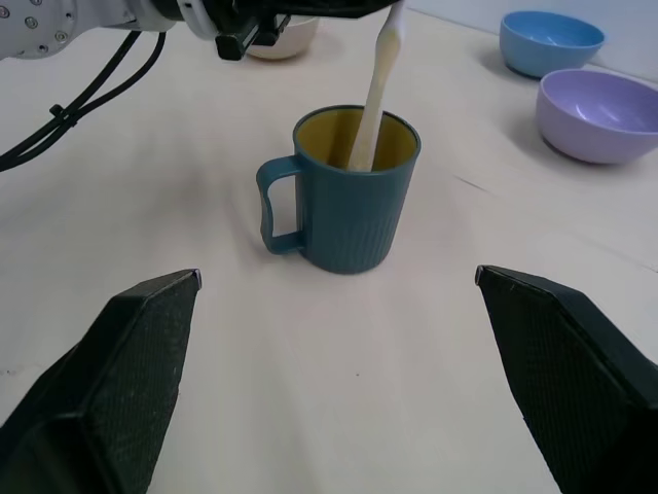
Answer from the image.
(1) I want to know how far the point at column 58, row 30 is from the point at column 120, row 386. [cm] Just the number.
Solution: 24.0
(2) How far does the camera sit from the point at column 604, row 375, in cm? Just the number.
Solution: 6.0
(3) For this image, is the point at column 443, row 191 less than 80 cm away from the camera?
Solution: Yep.
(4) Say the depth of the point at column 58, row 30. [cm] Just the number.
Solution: 22.0
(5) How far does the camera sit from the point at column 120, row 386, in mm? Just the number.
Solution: 62
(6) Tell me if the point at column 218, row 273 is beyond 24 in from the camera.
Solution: Nope.
